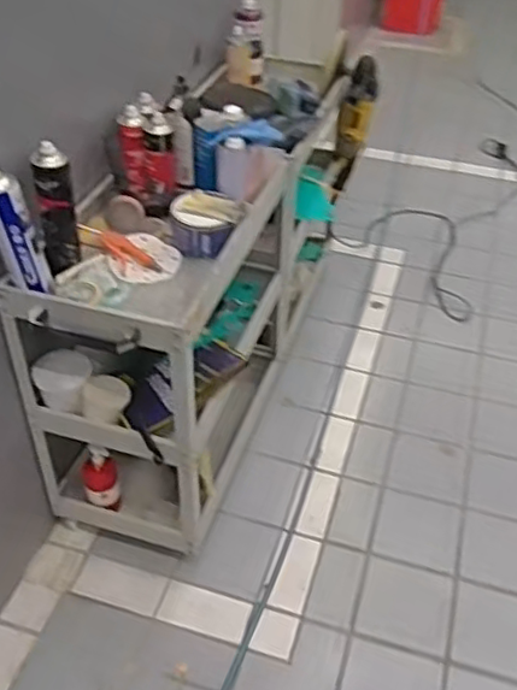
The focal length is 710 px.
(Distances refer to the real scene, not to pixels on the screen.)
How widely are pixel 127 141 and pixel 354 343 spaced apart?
1.028 m

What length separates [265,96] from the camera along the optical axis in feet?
6.433

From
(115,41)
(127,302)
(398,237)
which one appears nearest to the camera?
(127,302)

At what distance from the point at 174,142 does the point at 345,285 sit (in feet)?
3.591

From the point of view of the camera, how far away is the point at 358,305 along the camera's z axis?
2439 mm

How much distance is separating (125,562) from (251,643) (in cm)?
35.1

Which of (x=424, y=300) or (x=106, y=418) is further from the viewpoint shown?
(x=424, y=300)

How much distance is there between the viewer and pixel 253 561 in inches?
66.00

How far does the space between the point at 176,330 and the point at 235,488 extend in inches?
26.92

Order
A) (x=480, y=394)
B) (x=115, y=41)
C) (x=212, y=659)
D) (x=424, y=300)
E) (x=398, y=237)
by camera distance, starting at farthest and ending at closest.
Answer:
(x=398, y=237) > (x=424, y=300) > (x=480, y=394) > (x=115, y=41) > (x=212, y=659)

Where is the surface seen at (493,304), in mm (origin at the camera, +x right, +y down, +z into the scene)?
(817, -142, 2468)

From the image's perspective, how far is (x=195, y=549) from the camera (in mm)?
1630

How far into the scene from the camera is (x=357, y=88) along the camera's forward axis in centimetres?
202.7

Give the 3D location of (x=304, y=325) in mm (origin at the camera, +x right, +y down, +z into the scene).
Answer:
(148, -62, 2295)

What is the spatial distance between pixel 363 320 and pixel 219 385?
1024 millimetres

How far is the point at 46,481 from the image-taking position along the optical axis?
160.1 centimetres

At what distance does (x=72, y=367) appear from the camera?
150.2 centimetres

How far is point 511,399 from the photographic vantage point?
2135 millimetres

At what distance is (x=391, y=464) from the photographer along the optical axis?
6.239ft

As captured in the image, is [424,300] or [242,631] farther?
[424,300]

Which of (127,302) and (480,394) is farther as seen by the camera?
(480,394)

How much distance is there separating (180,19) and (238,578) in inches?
55.48

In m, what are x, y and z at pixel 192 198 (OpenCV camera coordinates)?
(-0.135, -0.300, 1.459)
